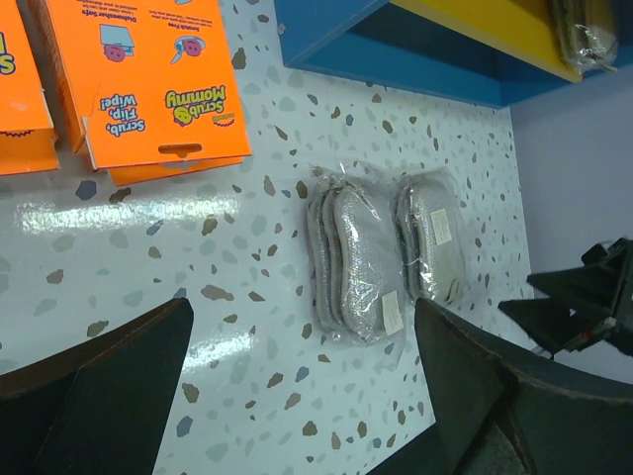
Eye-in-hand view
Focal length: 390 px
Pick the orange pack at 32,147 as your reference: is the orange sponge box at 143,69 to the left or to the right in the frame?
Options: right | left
right

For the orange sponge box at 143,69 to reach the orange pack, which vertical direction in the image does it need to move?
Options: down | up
down

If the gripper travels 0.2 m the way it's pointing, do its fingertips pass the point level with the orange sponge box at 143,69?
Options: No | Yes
Yes

